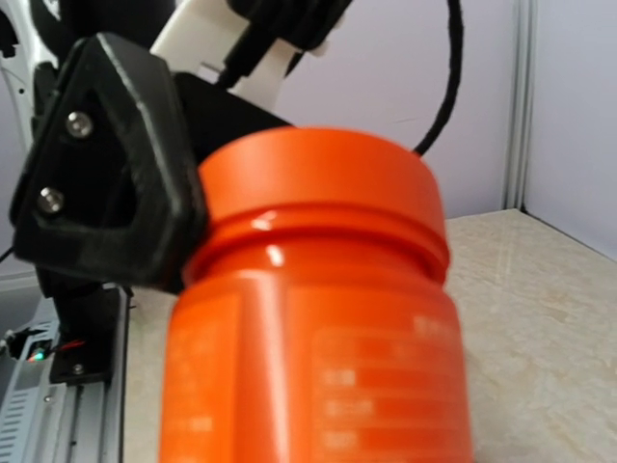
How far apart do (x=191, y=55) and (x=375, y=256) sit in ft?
0.40

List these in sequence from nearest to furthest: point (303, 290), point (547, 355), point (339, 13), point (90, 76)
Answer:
1. point (303, 290)
2. point (90, 76)
3. point (339, 13)
4. point (547, 355)

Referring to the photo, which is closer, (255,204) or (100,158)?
(255,204)

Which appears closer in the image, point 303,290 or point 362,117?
point 303,290

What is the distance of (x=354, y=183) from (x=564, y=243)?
80.2 centimetres

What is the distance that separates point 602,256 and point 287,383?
0.80 meters

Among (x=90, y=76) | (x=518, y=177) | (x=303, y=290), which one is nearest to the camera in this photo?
(x=303, y=290)

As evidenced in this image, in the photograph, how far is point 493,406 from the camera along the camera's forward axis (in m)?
0.43

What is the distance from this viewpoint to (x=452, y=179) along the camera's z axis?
914mm

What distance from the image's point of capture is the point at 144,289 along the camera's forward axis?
26.70 inches

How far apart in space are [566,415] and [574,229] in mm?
503

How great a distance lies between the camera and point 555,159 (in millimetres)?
839

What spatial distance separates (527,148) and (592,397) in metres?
0.60

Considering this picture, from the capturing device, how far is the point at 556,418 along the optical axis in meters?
0.41

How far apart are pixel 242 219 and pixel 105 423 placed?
1.461ft

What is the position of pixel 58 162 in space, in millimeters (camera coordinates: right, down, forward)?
(-63, -18, 117)

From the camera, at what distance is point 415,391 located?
61 millimetres

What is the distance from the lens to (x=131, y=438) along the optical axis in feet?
1.37

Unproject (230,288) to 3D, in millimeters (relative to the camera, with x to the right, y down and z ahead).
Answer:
(-10, 8, 65)

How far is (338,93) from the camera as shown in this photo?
0.78 meters

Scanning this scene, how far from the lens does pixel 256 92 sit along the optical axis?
17.4 centimetres

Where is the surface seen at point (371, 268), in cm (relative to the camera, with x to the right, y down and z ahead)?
(0.9, 0.5, 6.6)

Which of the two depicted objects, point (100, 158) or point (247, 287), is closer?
point (247, 287)
